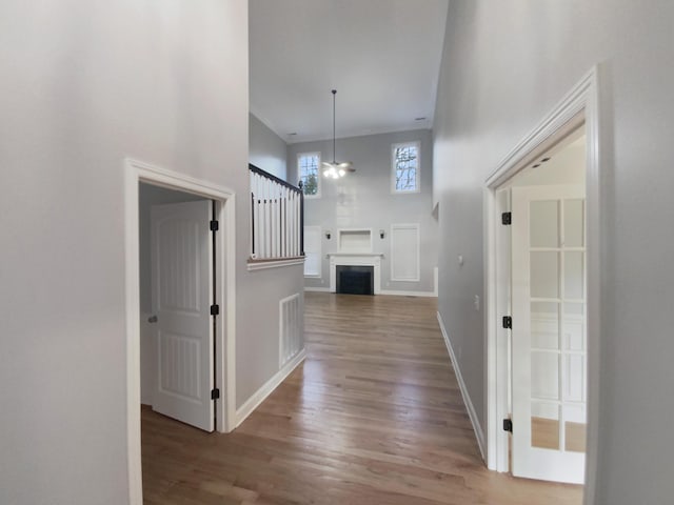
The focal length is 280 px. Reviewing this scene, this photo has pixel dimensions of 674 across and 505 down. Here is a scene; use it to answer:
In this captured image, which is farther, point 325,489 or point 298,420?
point 298,420

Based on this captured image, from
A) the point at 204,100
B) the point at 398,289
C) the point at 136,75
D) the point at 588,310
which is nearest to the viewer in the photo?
the point at 588,310

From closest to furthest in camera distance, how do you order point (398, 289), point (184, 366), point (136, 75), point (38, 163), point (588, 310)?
point (588, 310), point (38, 163), point (136, 75), point (184, 366), point (398, 289)

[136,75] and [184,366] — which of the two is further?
[184,366]

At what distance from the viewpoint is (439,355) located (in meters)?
4.07

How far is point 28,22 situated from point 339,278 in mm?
8513

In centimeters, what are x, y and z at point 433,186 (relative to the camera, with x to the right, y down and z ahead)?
(264, -180, 754)

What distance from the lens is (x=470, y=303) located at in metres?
2.61

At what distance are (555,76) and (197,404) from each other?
3.21 metres

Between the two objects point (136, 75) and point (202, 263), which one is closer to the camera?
point (136, 75)

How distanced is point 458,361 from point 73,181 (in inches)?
146

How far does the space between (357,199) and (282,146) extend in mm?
3216

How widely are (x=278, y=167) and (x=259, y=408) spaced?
802 cm

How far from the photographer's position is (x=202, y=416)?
2.40 meters

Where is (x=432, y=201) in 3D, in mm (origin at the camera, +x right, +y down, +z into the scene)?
(2894, -1551, 8352)

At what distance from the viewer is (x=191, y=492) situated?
1808 mm

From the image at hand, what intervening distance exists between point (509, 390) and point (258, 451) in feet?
6.34

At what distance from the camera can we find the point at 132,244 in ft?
4.98

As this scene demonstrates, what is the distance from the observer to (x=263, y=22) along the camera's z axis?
15.0 ft

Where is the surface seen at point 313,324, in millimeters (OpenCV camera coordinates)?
(-487, 1482, 5648)

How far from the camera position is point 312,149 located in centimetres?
966

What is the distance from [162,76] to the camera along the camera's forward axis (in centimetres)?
173

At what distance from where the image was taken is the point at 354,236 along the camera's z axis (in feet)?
30.9
